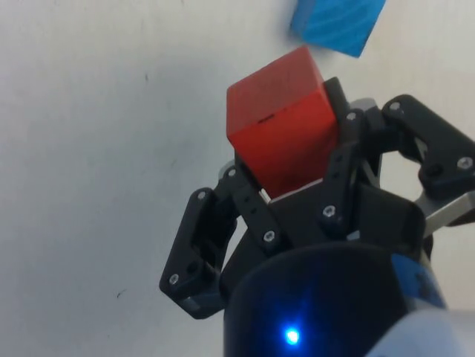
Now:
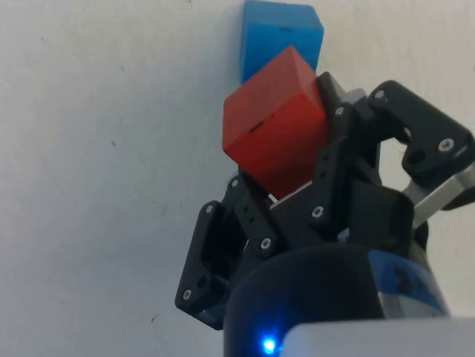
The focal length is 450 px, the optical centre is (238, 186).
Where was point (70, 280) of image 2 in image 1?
[46, 232]
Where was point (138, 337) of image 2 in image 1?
[96, 315]
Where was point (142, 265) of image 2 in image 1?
[130, 227]
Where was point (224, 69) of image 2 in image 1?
[275, 28]
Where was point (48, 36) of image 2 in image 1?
out of view
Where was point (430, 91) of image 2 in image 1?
[441, 94]
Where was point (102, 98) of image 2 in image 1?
[152, 29]
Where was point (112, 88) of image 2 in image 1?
[165, 21]
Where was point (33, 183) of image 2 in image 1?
[48, 107]
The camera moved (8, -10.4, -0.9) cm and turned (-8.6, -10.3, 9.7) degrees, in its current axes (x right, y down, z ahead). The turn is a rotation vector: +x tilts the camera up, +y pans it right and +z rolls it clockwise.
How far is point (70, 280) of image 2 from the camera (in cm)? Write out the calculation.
Match in image 1: (46, 232)
Lens distortion: small
Without the rotation = (46, 232) rotated by (8.6, 10.3, -9.7) degrees = (141, 187)
Shift in y = 187 - 280 = -93 px
Pixels from centre = 187 - 186 = 1 px
Depth = (focal length × move down - pixels from centre × move ahead) / shift = (450 × (-10.4) - 1 × (-0.9)) / (-93) = (-4680 - (-0.9)) / (-93) = -4679.1 / (-93) = 50.3 cm
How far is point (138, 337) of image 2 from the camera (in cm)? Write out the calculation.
Match in image 1: (96, 315)
Lens distortion: small
Without the rotation = (96, 315) rotated by (8.6, 10.3, -9.7) degrees = (200, 255)
Shift in y = 255 - 337 = -82 px
Pixels from centre = 255 - 186 = 69 px
Depth = (focal length × move down - pixels from centre × move ahead) / shift = (450 × (-10.4) - 69 × (-0.9)) / (-82) = (-4680 - (-62.1)) / (-82) = -4617.9 / (-82) = 56.3 cm
